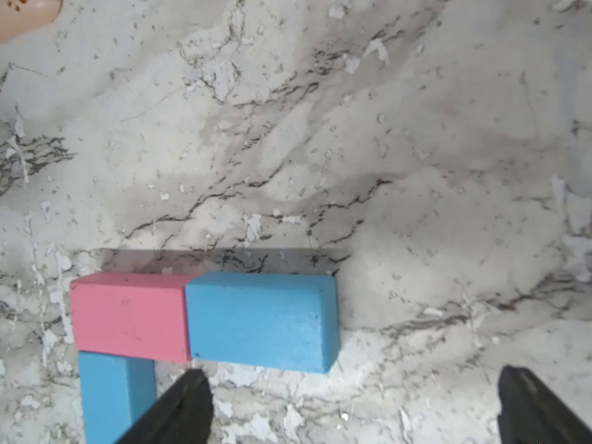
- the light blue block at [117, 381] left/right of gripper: left
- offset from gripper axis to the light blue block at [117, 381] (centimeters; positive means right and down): (-9.8, 5.5)
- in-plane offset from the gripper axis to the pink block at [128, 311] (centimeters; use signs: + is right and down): (-9.0, 2.6)
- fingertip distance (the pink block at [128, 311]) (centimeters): 10.7
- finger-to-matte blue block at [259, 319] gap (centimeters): 5.1
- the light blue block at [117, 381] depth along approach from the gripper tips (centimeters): 4.4
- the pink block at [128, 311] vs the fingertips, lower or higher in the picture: higher
